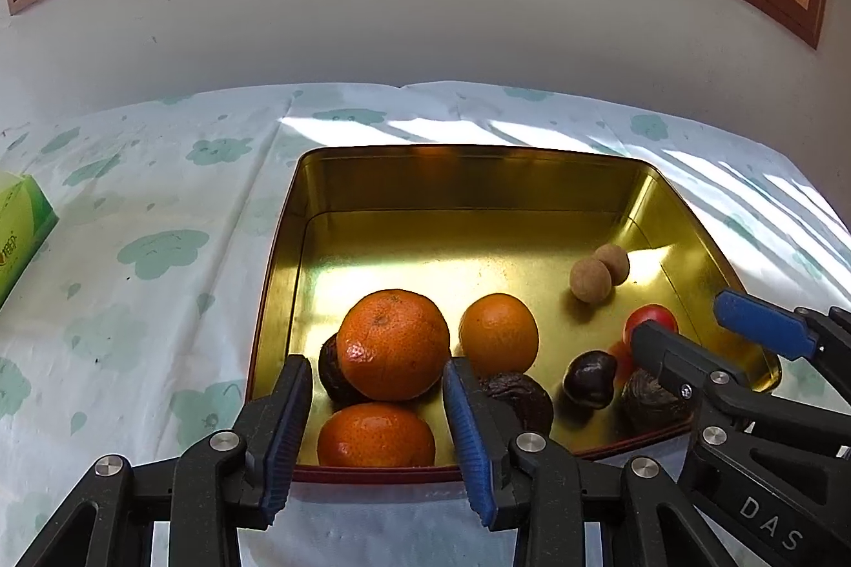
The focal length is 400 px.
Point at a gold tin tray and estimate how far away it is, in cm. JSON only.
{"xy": [454, 225], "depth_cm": 24.6}
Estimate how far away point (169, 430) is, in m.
0.154
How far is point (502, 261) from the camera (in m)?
0.226
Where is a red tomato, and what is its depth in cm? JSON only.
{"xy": [644, 310], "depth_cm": 16.8}
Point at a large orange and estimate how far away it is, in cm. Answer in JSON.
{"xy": [392, 339], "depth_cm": 13.2}
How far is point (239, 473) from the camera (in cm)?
7.0
